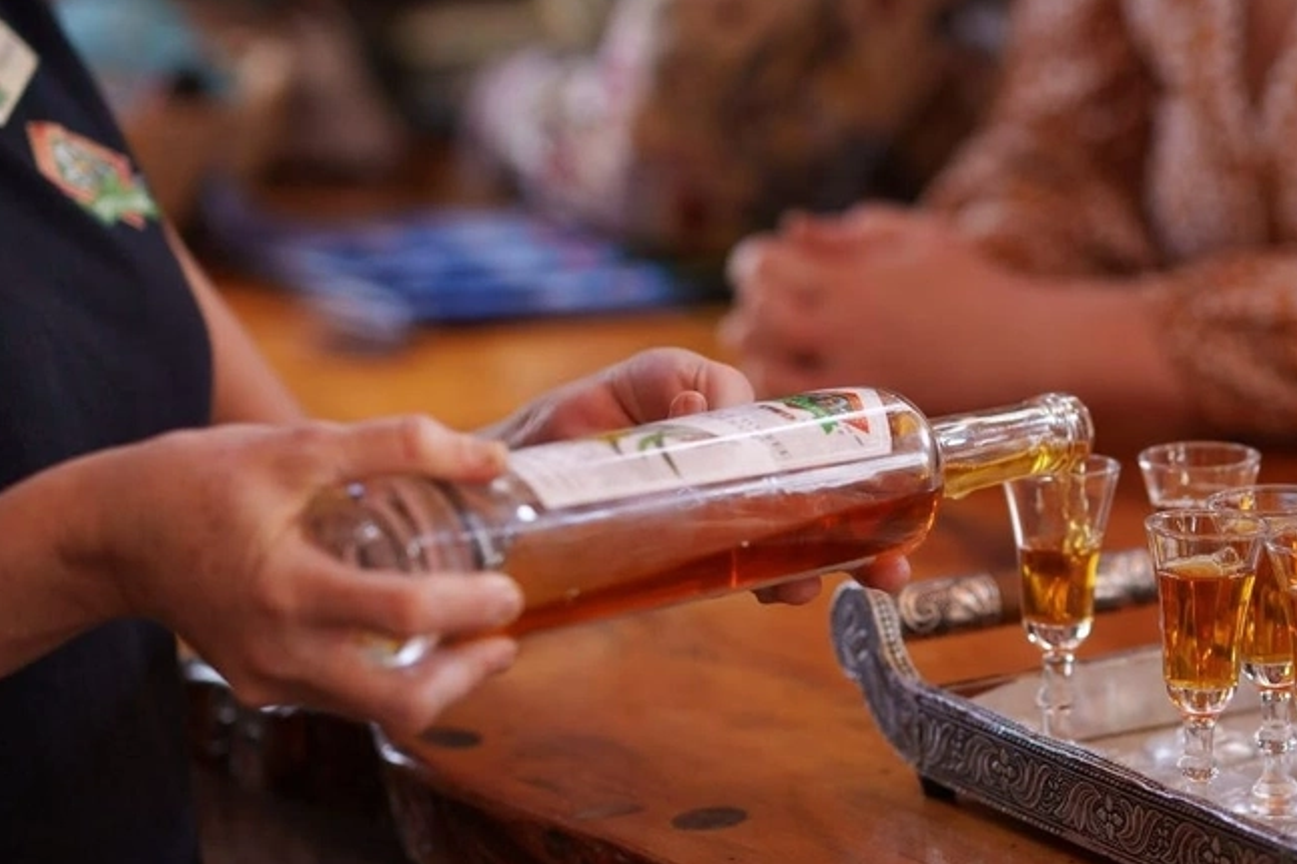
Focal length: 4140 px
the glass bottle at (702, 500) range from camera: 50.6 inches
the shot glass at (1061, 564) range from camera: 57.0 inches
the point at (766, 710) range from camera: 61.5 inches
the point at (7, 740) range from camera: 57.5 inches
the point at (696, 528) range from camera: 50.8 inches
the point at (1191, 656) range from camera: 54.6 inches
